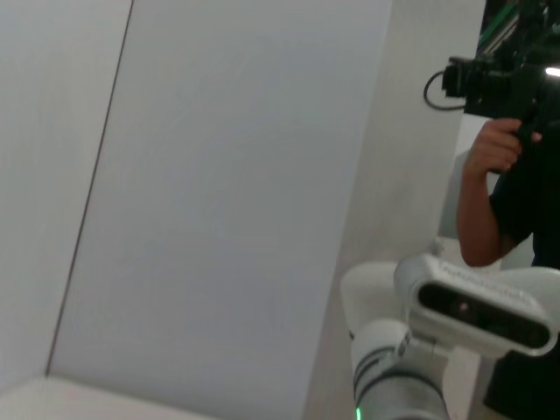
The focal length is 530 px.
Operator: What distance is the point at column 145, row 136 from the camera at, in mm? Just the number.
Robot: 770
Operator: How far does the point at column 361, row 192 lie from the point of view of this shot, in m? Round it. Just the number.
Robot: 1.54
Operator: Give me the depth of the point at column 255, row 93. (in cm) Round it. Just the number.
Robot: 78
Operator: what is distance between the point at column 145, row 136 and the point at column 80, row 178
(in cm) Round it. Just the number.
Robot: 11
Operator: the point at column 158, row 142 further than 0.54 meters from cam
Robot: Yep
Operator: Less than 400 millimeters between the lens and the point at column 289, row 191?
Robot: Nope
